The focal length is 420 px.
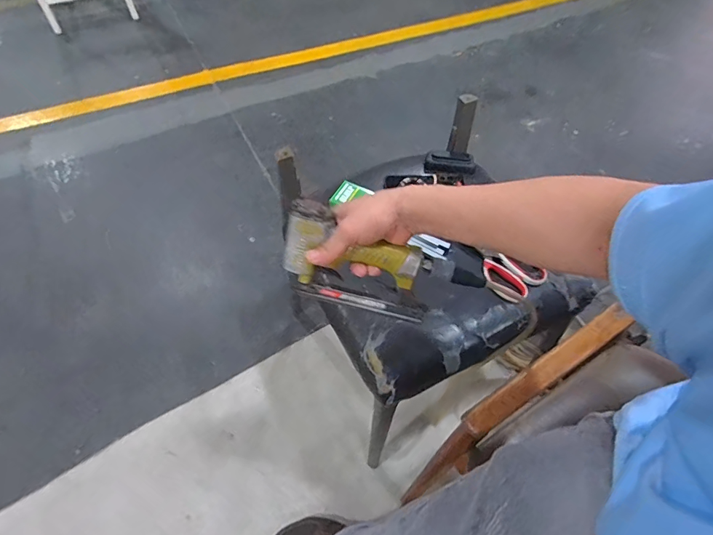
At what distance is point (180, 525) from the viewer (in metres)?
0.922

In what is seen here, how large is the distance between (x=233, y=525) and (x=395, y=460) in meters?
0.385

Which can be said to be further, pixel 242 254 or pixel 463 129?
pixel 242 254

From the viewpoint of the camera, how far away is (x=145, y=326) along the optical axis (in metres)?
1.228

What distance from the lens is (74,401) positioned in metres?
1.096

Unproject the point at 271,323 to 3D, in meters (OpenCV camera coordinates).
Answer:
(-0.247, 0.163, 1.222)

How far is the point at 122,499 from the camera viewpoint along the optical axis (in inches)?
37.37

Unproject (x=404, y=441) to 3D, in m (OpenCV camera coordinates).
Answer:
(0.116, 0.417, 1.011)

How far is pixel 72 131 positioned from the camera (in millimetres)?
1734

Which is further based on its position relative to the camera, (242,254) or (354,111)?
(354,111)

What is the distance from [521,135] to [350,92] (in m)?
0.746

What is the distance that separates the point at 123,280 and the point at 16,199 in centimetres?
57.5

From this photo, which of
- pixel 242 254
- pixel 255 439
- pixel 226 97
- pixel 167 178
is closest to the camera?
pixel 255 439

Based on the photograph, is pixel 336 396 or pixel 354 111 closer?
pixel 336 396

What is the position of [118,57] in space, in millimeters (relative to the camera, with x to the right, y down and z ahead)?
(-1136, -1004, 2023)

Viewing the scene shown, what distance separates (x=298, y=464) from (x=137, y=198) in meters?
1.112

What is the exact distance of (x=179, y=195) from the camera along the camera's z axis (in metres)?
1.561

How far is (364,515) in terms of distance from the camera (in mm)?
929

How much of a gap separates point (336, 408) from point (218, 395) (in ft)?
0.998

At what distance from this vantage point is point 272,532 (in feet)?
3.018

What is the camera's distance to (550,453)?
1.390 ft

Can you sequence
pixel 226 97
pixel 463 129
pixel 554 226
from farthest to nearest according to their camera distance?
1. pixel 226 97
2. pixel 463 129
3. pixel 554 226

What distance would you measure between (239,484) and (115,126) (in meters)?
1.568
